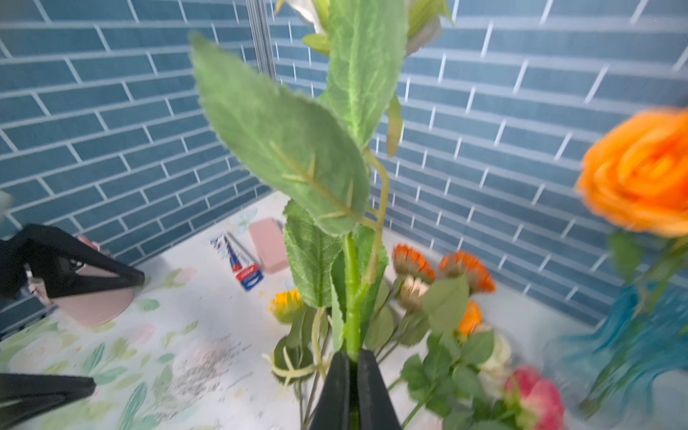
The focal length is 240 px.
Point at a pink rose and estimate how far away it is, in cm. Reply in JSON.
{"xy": [541, 415], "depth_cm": 31.9}
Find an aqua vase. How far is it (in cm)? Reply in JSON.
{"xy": [603, 368], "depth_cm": 30.2}
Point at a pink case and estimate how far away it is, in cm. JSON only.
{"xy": [266, 232], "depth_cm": 60.1}
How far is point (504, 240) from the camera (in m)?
0.504
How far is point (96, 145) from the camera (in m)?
0.477
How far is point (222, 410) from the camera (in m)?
0.353
